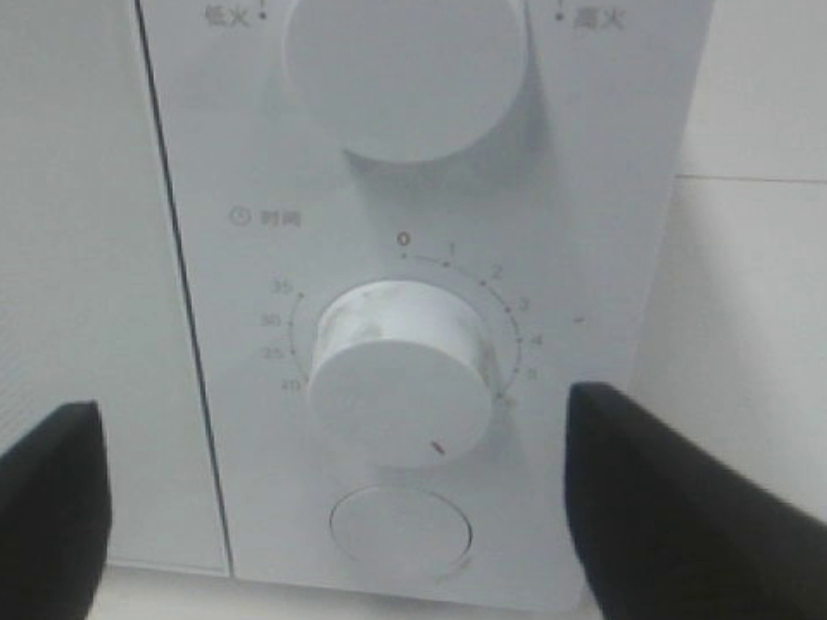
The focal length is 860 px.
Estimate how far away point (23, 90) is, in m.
0.163
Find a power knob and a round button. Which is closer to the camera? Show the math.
Power knob: pixel (406, 30), depth ≈ 12.6 cm
Round button: pixel (404, 529), depth ≈ 22.1 cm
Compare the depths: 12.6 < 22.1
Closer to the camera: power knob
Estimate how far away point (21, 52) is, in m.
0.158
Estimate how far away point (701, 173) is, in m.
0.446
